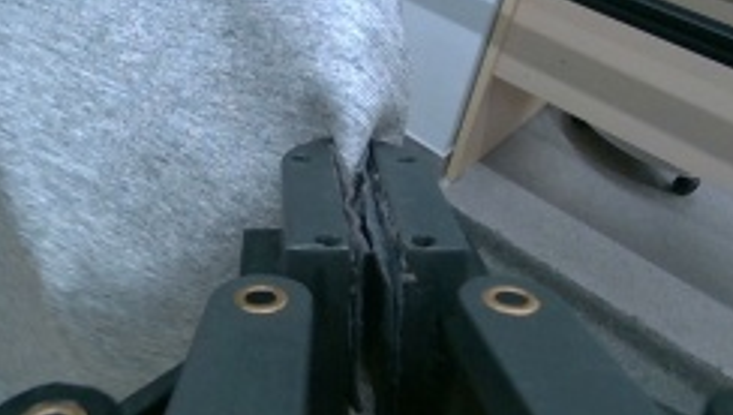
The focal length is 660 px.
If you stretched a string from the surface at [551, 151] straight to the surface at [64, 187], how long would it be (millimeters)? Around 1806 millimeters, point to point.
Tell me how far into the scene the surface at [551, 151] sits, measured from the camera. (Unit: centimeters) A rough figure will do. Its depth is about 185 centimeters.
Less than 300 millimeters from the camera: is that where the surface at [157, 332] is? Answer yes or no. yes
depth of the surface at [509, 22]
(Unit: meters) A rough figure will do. It's roughly 1.40 meters from the lens.
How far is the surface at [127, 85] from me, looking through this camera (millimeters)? 147 millimeters from the camera.
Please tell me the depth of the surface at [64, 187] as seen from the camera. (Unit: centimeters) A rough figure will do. The depth is 15 centimeters.
